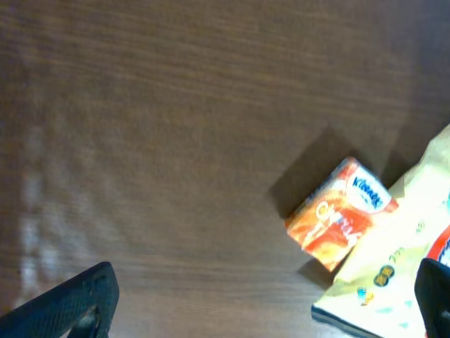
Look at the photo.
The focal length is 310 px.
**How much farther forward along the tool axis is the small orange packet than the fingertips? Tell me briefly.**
About 11.7 cm, forward only.

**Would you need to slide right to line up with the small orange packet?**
Yes

